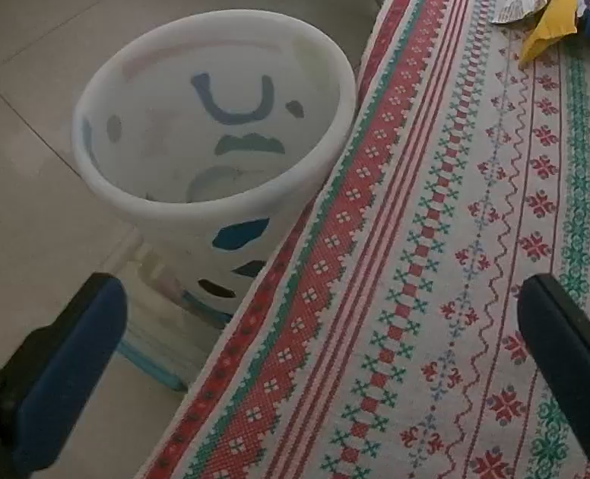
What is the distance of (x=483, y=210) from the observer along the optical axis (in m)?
0.225

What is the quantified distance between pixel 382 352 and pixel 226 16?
265 mm

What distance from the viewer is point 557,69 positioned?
0.286 meters

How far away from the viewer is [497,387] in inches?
7.00

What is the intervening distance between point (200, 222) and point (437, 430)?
0.148m

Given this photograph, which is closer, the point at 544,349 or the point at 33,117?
the point at 544,349

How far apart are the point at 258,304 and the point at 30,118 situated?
66.5 centimetres

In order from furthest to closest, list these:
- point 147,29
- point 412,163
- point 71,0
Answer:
point 71,0 > point 147,29 > point 412,163

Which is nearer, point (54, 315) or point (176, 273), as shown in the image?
point (176, 273)

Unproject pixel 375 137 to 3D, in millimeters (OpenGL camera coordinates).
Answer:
(44, 55, -247)

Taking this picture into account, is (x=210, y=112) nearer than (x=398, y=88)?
No

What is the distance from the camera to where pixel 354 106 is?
26.1cm

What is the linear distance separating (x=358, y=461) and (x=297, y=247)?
10.4 cm

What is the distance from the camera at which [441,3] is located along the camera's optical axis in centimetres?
32.2

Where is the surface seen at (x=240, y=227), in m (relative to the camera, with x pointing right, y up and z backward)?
(-0.029, 0.006, -0.250)

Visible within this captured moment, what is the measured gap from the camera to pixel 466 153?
0.244 metres

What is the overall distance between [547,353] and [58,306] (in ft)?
1.810

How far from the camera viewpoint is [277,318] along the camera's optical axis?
20.4 cm

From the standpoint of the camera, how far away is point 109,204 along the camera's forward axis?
0.240 meters

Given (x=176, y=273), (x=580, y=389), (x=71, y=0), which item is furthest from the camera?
(x=71, y=0)

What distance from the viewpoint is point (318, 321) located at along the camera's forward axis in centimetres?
19.6

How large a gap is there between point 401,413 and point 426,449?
0.060ft

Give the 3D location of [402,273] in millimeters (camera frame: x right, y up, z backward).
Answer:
(48, -16, -207)
